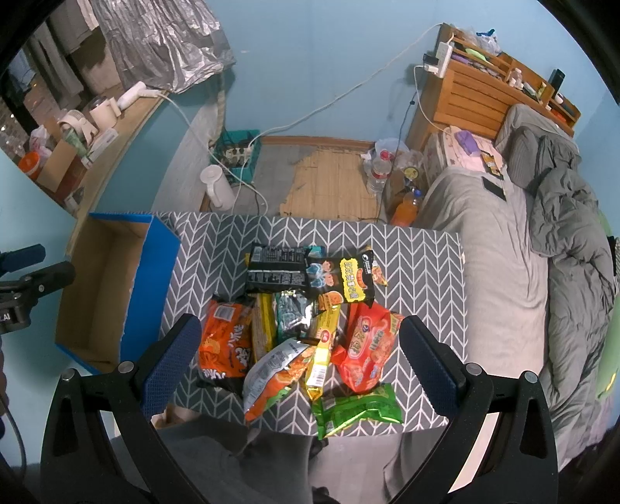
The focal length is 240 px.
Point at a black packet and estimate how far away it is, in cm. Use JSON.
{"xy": [278, 275], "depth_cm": 37.1}
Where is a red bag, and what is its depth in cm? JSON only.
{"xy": [370, 349], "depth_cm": 34.6}
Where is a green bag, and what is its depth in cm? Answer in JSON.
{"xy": [356, 407], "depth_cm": 28.7}
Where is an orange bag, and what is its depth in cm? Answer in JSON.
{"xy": [224, 341], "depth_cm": 33.1}
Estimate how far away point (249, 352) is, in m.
0.361
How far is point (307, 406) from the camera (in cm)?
33.3
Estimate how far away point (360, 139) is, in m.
1.398
